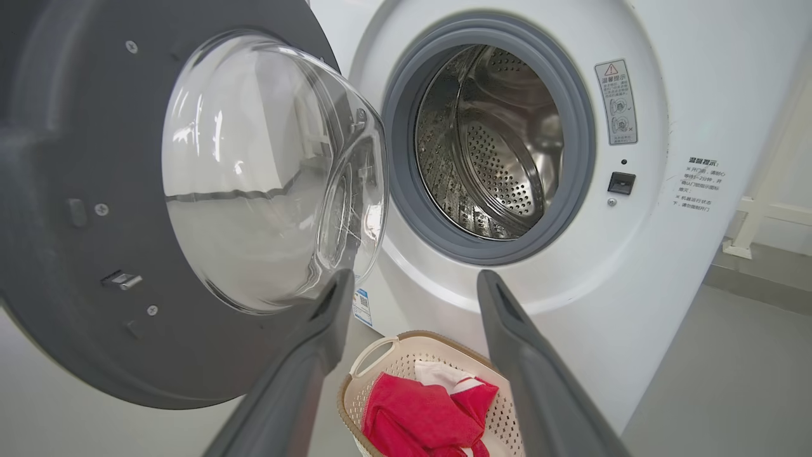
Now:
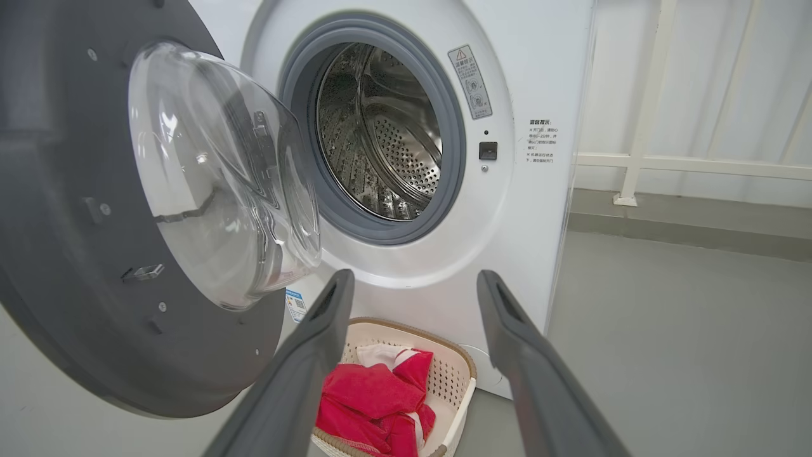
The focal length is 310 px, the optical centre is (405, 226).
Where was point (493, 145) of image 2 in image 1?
[630, 177]
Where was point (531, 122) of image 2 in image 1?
[692, 160]
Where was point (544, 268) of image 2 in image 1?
[664, 329]
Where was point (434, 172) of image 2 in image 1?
[524, 188]
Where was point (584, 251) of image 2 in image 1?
hidden
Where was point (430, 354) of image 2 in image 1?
[495, 388]
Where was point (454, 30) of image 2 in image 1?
[610, 42]
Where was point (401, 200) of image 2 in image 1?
[481, 213]
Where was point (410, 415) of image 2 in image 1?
[464, 450]
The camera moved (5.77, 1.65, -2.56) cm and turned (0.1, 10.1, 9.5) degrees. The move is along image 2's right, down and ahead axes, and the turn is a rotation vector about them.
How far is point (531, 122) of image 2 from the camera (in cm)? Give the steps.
In image 1: (692, 160)
Lens distortion: too large to triangulate
Depth ~ 33.8 cm
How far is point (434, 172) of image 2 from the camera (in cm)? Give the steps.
In image 1: (524, 188)
Lens distortion: small
With the camera's turn undone = (524, 188) rotated by (-0.1, -10.1, -9.5) degrees = (458, 177)
Disparity in x = 458 - 434 = 24 px
Pixels from centre = 458 - 405 = 53 px
Depth = (focal length * move right - pixels from centre * move ahead) / disparity = (310 * 5.77 - 53 * (-2.56)) / 24 = (1788.7 - (-135.68)) / 24 = 1924.38 / 24 = 80.2 cm
